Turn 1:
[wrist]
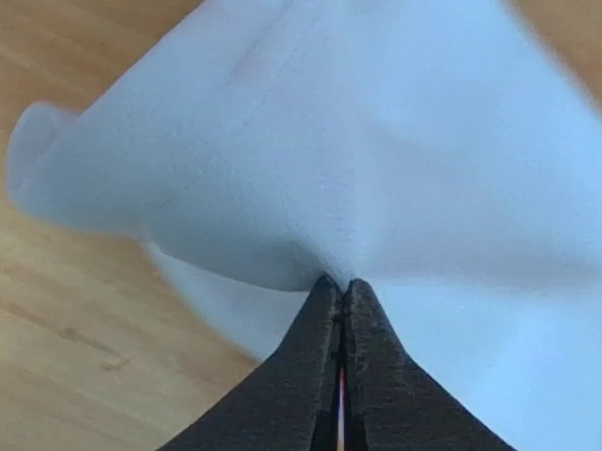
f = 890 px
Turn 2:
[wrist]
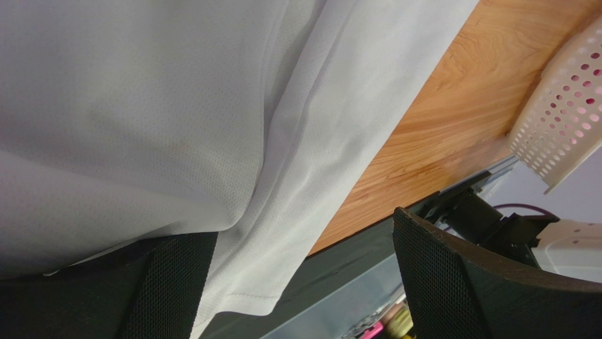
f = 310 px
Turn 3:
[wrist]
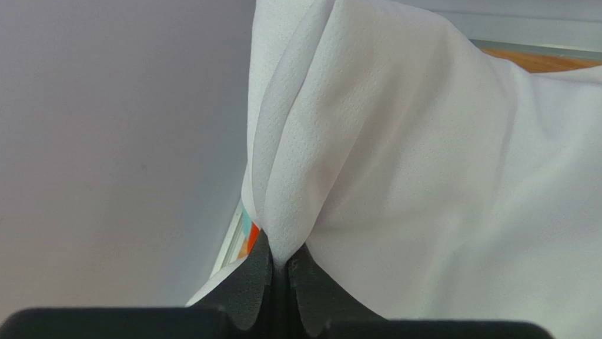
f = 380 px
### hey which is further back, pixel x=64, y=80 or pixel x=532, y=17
Pixel x=532, y=17.

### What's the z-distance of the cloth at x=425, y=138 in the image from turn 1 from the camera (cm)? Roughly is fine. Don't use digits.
Thirty-three centimetres.

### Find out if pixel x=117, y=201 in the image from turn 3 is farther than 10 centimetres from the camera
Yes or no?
Yes.

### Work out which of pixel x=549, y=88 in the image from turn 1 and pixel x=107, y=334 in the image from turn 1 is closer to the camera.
Pixel x=107, y=334 in the image from turn 1.

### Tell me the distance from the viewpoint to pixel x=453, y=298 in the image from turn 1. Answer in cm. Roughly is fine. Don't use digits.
Thirty-four centimetres.

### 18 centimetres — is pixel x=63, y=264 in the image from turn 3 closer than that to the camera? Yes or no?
No.

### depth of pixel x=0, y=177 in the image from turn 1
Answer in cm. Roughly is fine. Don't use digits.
Twenty-eight centimetres.

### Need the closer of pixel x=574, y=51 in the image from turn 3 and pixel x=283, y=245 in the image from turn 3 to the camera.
Pixel x=283, y=245 in the image from turn 3.

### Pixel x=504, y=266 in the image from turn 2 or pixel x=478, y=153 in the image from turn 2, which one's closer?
Pixel x=504, y=266 in the image from turn 2.

